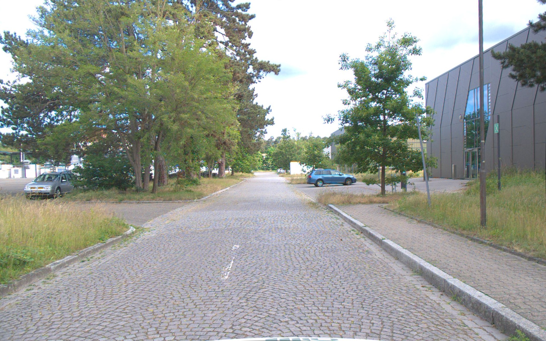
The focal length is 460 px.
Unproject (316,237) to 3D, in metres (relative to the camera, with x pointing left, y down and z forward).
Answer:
(-0.92, 1.55, 10.68)

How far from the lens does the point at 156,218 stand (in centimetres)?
1597

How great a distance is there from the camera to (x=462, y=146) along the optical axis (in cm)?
4114

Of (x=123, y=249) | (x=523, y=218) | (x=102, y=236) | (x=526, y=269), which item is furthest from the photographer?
(x=102, y=236)

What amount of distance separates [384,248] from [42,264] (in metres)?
6.38

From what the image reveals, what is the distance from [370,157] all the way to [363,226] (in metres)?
11.0

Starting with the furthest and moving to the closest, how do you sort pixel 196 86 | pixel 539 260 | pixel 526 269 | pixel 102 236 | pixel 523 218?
pixel 196 86
pixel 102 236
pixel 523 218
pixel 539 260
pixel 526 269

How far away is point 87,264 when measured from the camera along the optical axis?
8.39m

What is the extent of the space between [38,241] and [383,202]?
13.4 m

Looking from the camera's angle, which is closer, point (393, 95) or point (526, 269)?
point (526, 269)

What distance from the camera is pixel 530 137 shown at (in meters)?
30.7

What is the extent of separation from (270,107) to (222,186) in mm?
24677

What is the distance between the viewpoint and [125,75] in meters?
25.7

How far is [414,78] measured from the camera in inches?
818

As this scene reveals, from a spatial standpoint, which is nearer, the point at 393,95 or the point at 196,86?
the point at 393,95

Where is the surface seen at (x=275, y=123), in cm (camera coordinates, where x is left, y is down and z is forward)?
(31, -607, 6614)

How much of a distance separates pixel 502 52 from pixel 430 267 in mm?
10284

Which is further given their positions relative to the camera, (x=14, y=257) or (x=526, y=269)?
(x=14, y=257)

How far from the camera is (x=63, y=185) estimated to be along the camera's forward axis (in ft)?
88.2

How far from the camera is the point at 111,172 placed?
25524 millimetres

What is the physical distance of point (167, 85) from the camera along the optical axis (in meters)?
20.7

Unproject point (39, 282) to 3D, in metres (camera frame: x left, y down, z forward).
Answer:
(3.70, 1.70, 7.14)

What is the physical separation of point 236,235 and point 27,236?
4.42 metres
